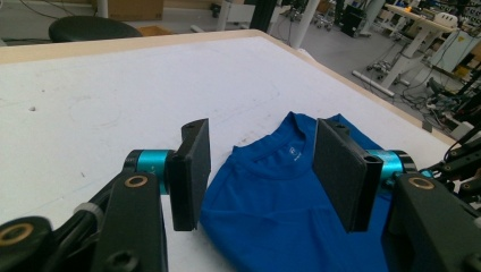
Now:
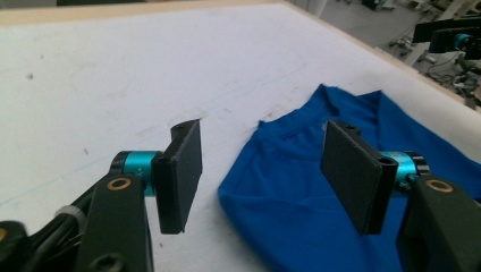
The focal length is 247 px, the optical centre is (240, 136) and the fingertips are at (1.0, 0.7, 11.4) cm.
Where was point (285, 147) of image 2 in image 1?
[256, 169]
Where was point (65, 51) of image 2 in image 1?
[63, 85]
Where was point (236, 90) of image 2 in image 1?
[215, 118]
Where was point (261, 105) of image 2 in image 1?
[236, 132]
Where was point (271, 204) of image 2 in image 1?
[241, 217]
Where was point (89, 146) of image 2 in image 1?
[85, 170]
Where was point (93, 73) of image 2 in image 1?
[89, 104]
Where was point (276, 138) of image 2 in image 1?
[248, 161]
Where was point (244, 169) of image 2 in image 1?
[219, 188]
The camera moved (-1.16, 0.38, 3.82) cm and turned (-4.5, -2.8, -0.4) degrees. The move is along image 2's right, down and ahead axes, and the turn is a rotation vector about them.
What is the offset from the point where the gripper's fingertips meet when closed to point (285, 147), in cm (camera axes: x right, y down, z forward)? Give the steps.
In image 1: (256, 169)
Lens distortion: small
Corrected for the turn = (256, 169) rotated by (4.5, 2.8, 0.4) degrees = (268, 150)
Disparity in x = 268 − 285 = -17 px
Pixels from centre = 268 − 240 = 28 px
Depth = (focal length × move right − pixels from centre × move ahead) ÷ disparity = (247 × (-1.16) − 28 × 3.82) ÷ (-17) = (-286.52 − 106.96) ÷ (-17) = -393.48 ÷ (-17) = 23.1 cm
Right of the camera = (x − centre x) × depth ÷ focal length = (285 − 240) × 23.1 ÷ 247 = 4.2 cm
Down from the camera = (y − centre y) × depth ÷ focal length = (147 − 136) × 23.1 ÷ 247 = 1.0 cm
From the fingertips = (right, down, depth) − fingertips = (4.2, 1.0, 23.1) − (1.0, 0.7, 11.4) = (3.2, 0.3, 11.7) cm
Between the fingers? no
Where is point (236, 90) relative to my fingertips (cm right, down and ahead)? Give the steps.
In image 1: (215, 118)
Lens distortion: small
Corrected for the turn = (215, 118) rotated by (4.5, 2.8, 0.4) degrees = (227, 98)
Disparity in x = 227 − 236 = -9 px, too small to triangulate
Estimated depth ≈ 27.9 cm
Right of the camera = (x − centre x) × depth ÷ focal length = (236 − 240) × 27.9 ÷ 247 = -0.5 cm
Down from the camera = (y − centre y) × depth ÷ focal length = (90 − 136) × 27.9 ÷ 247 = -5.2 cm
From the fingertips = (right, down, depth) − fingertips = (-0.5, -5.2, 27.9) − (1.0, 0.7, 11.4) = (-1.5, -5.9, 16.5) cm
Between the fingers? no
